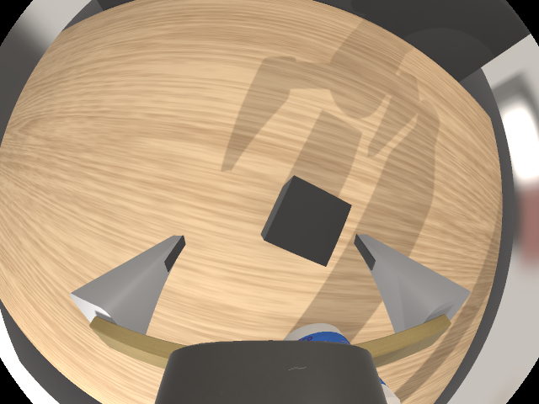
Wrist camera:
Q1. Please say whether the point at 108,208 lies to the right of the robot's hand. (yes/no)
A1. no

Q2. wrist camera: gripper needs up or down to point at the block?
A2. up

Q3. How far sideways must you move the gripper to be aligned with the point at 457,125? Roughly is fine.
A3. 12 inches to the right

